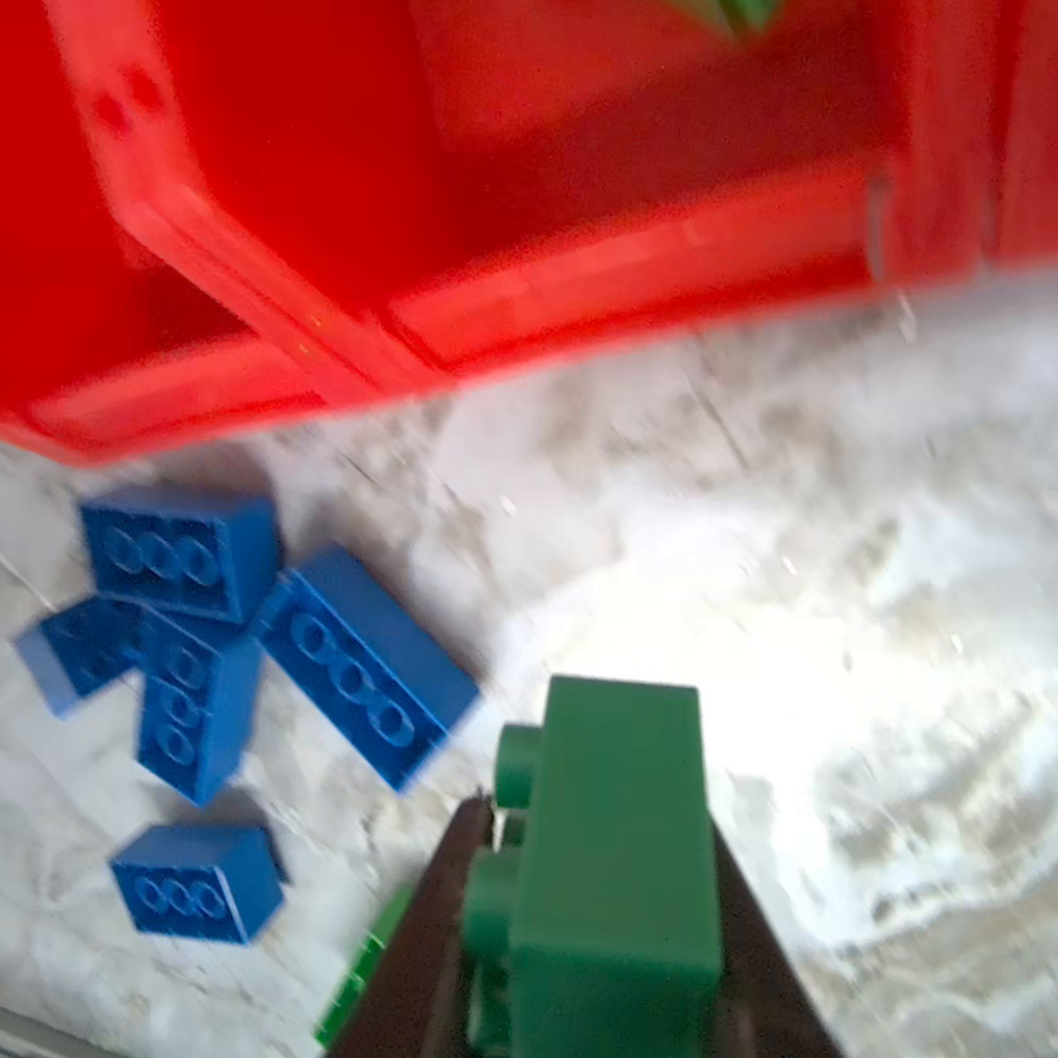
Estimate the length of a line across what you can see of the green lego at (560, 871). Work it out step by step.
True span ≈ 2.5 cm
Edge pixels: (471, 871), (715, 871)
Span in the image = 715 - 471 = 244 px
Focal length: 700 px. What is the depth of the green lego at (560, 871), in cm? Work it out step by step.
Depth = focal length · true span / span in the image = 700 · 2.5 / 244 = 7.2 cm
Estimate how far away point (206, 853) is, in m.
0.254
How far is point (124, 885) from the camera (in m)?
0.271
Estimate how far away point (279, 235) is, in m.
0.123
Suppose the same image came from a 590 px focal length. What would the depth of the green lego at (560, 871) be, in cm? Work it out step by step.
Depth = focal length · true span / span in the image = 590 · 2.5 / 244 = 6.0 cm
